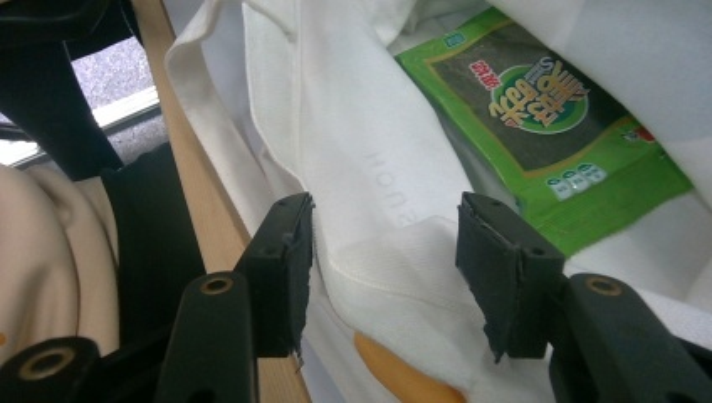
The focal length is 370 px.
* **point-to-point distance the surface at (49,245)–the surface at (615,153):** 14in
* **the surface at (145,303) → the surface at (603,155) length:** 13in
* **the surface at (418,195) to the surface at (585,239) straight line:** 3in
* **depth to the surface at (585,239):** 7in
* **further back: the surface at (418,195) or the surface at (232,170):** the surface at (232,170)
* **far object the surface at (49,245) vs the surface at (603,155):** the surface at (49,245)
